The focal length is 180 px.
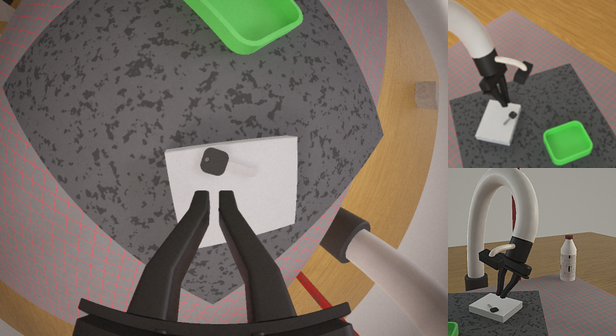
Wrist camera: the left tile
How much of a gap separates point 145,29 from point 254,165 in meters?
0.168

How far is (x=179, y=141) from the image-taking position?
0.164m

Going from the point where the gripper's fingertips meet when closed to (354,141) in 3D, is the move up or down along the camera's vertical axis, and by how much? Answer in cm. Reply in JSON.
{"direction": "up", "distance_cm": 6.1}

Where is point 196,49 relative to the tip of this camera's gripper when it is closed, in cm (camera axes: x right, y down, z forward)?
(-2.0, -13.3, 2.6)

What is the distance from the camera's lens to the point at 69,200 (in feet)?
0.480

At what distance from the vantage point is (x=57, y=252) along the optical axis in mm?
150

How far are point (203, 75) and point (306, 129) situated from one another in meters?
0.127

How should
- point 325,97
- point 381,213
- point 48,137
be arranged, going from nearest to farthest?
point 48,137, point 325,97, point 381,213

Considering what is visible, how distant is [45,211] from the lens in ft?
0.454

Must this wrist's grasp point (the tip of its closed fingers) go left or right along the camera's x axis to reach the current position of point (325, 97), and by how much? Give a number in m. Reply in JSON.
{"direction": "right", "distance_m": 0.132}

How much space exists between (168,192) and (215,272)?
123mm

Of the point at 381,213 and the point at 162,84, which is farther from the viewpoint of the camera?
the point at 381,213

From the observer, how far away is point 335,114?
202mm

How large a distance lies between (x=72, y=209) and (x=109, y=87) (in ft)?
0.436

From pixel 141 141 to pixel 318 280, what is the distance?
7.373 ft

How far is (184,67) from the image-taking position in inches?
5.90

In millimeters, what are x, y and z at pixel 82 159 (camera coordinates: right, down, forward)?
(-137, -8, 143)

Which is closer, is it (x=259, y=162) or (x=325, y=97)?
(x=259, y=162)

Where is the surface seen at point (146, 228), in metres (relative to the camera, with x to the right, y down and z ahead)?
(-0.081, 0.063, 0.174)

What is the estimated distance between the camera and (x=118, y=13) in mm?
117

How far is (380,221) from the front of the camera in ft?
5.736

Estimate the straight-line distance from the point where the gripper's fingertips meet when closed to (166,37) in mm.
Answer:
153

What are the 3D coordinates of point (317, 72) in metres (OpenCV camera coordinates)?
(0.113, -0.116, 0.183)

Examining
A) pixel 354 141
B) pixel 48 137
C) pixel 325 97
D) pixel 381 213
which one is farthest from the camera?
pixel 381 213

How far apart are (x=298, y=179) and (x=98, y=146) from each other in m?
0.217

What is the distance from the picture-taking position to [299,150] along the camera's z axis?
198 mm

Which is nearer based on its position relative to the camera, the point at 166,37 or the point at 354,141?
the point at 166,37
